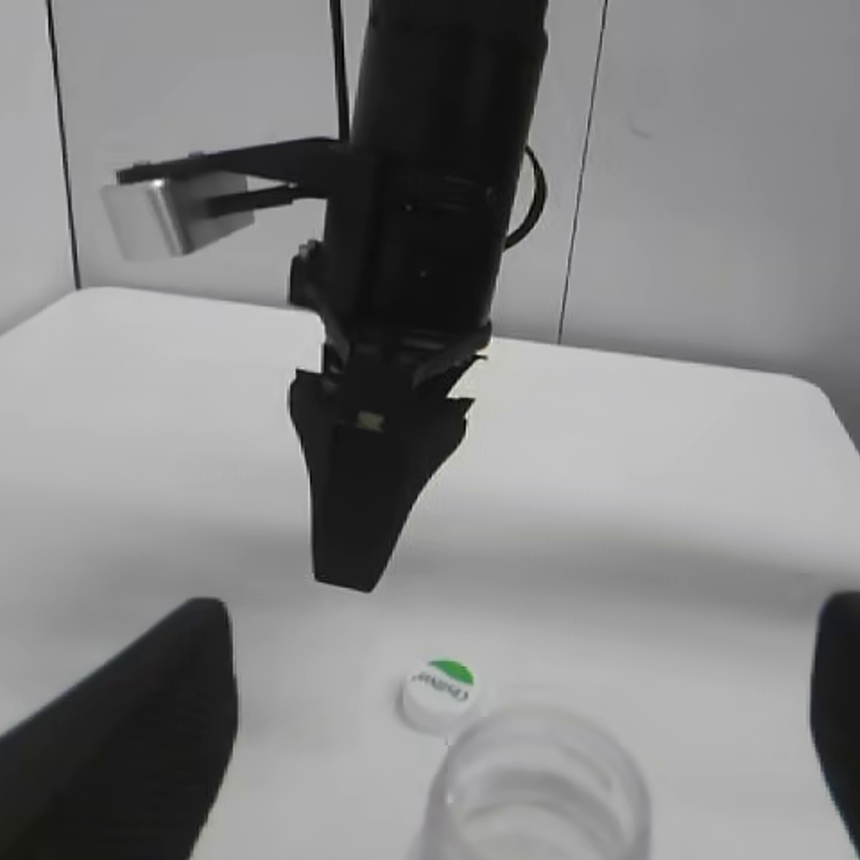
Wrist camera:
The physical width of the white cap at 443,690 comes out to 31mm.
The photo places the bottle at 534,783 at a depth of 329mm.
